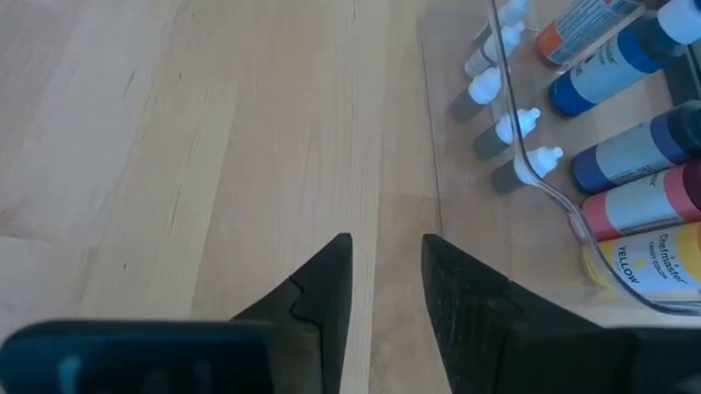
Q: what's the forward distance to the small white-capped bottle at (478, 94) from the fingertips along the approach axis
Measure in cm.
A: The approach depth from the fingertips to the small white-capped bottle at (478, 94) is about 13.7 cm.
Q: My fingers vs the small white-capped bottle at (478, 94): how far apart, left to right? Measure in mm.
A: The lateral move that lines the hand up with the small white-capped bottle at (478, 94) is 70 mm right.
